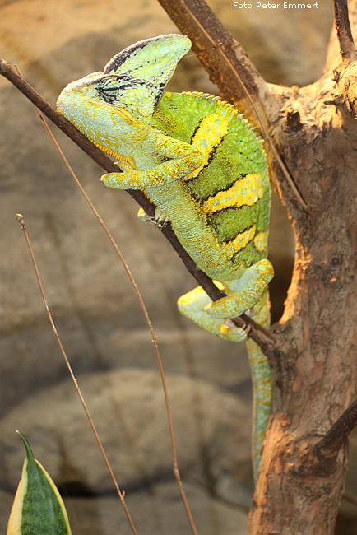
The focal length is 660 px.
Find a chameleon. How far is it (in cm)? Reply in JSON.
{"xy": [188, 185], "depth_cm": 40.6}
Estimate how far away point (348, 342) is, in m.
0.43
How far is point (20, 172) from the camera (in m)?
0.60
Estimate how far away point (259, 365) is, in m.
0.47
